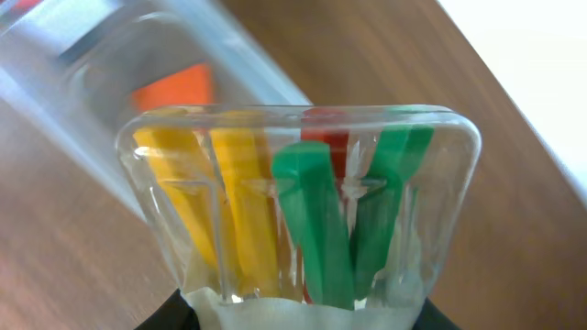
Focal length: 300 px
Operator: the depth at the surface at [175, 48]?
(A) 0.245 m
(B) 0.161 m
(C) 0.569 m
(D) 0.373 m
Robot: (D)
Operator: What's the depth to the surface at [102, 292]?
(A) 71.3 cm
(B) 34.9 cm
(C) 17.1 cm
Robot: (B)
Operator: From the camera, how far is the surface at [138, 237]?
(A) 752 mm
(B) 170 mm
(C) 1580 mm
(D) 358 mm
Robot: (D)
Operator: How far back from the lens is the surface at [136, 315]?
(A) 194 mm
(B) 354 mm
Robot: (B)
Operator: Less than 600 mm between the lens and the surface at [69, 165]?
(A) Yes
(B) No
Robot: (A)
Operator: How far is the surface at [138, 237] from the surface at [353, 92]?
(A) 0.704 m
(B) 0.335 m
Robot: (B)
